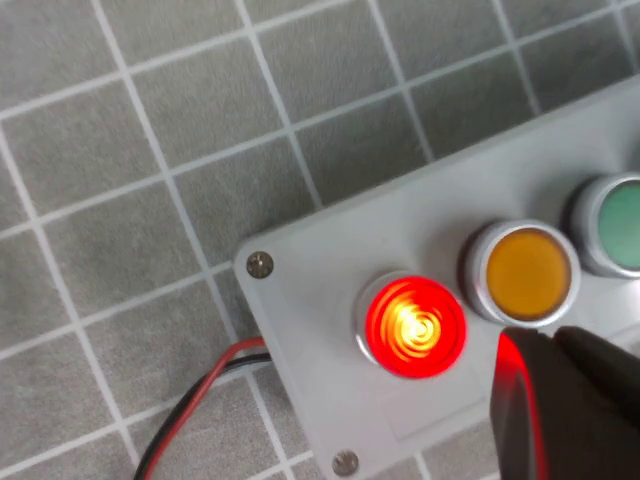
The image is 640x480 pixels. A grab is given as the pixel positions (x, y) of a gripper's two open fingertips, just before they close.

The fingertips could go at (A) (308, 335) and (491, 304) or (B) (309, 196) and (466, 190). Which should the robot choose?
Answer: A

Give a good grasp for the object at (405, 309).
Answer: [[366, 406], [434, 239]]

